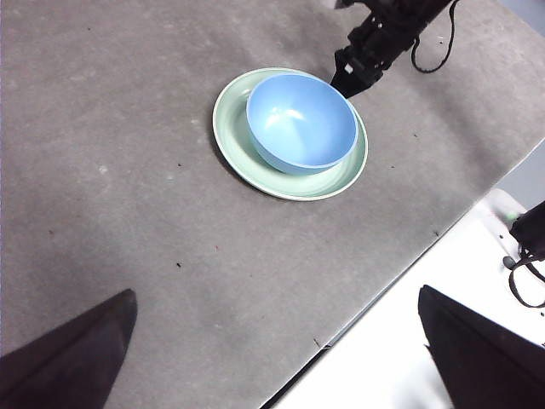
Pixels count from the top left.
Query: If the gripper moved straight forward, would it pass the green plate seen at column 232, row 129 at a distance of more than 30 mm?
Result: yep
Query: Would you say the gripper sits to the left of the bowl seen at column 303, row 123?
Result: yep
